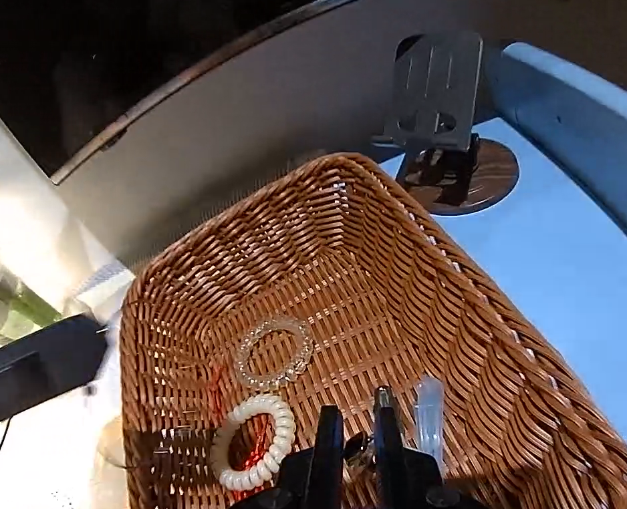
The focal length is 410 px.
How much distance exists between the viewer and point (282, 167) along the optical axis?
0.42 m

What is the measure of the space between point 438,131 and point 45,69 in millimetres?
284

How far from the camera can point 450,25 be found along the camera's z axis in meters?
0.33

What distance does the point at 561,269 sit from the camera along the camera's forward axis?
0.702ft

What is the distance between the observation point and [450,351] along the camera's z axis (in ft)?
0.59

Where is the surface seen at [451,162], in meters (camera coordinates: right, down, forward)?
(0.107, -0.075, 0.308)

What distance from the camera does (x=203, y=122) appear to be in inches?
15.00

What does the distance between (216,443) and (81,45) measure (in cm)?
27.6

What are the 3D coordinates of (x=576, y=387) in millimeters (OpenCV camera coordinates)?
(90, 43, 115)

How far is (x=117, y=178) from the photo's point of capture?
1.330ft

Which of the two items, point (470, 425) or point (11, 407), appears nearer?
point (11, 407)

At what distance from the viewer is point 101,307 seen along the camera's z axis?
434 mm

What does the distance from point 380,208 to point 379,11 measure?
0.702ft

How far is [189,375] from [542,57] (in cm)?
33.2

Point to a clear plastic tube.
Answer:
[428, 414]

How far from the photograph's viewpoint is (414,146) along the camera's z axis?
274mm

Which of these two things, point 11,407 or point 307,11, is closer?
point 11,407

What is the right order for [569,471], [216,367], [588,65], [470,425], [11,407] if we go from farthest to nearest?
[588,65] → [216,367] → [470,425] → [569,471] → [11,407]
